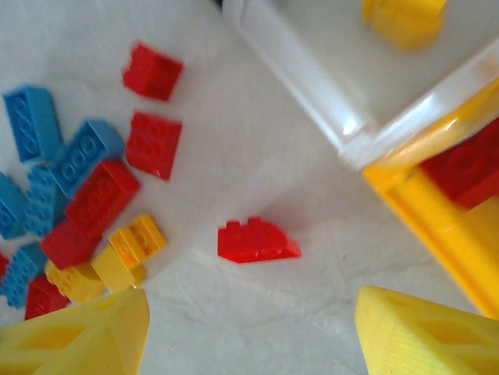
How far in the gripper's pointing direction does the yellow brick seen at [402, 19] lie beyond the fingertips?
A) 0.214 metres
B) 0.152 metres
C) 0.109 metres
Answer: C) 0.109 metres
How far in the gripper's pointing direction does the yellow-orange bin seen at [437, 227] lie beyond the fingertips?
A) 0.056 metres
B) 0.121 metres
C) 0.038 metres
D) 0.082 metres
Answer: A) 0.056 metres
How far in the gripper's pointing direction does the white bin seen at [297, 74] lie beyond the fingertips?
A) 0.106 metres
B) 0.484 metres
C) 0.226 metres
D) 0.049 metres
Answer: A) 0.106 metres
